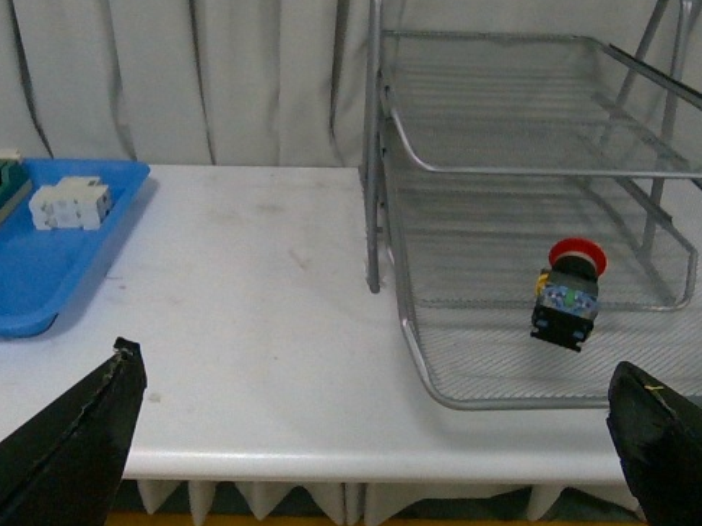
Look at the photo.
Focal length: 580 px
Query: Is the width of the white terminal block near <70, 201> smaller than 10cm? Return a boolean.
Result: True
Query: State which way the white terminal block near <70, 201> must move sideways for it to be horizontally centred in the photo.
Result: Right
